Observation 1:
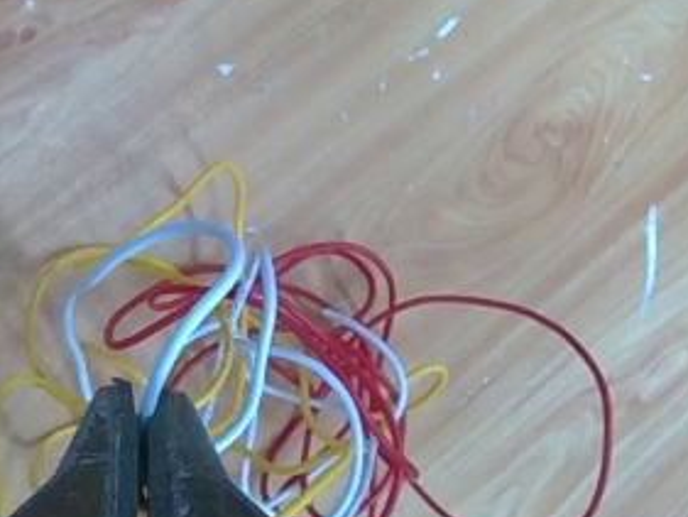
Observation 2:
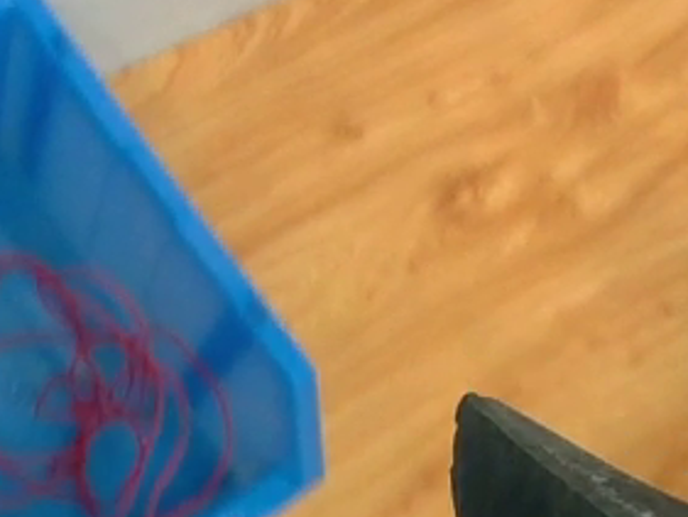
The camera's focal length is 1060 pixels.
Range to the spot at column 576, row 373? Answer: 0.571 meters
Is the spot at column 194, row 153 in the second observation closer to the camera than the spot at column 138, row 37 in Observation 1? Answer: nope
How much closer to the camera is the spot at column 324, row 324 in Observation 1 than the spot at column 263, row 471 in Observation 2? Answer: 0.172 meters
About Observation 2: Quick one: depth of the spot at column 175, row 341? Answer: 0.459 meters
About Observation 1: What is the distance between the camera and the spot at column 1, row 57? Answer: 0.226 meters
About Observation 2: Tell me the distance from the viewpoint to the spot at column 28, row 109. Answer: 0.456 meters
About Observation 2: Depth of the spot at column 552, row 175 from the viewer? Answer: 0.618 meters
